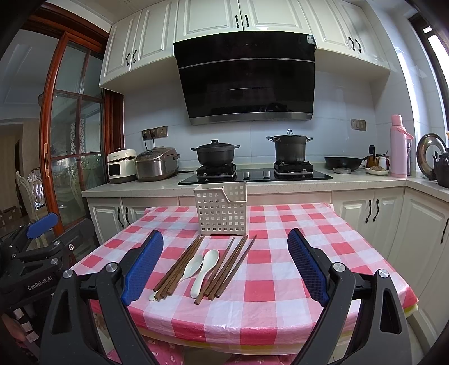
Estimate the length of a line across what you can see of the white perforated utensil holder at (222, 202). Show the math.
Real size ≈ 14.2 cm
Opposite edges: (196, 209), (246, 208)
Size in the image = sqrt((246 - 196)^2 + (209 - 208)^2) = 50 px
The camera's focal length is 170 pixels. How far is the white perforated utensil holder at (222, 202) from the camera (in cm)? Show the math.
Distance from the camera = focal length * real size / size in the image = 170 * 14.2 / 50 = 48.3 cm
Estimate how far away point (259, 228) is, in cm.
54.5
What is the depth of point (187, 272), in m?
0.339
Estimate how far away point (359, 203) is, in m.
0.707
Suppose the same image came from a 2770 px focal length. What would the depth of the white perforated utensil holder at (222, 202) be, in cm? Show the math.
Distance from the camera = focal length * real size / size in the image = 2770 * 14.2 / 50 = 786.7 cm
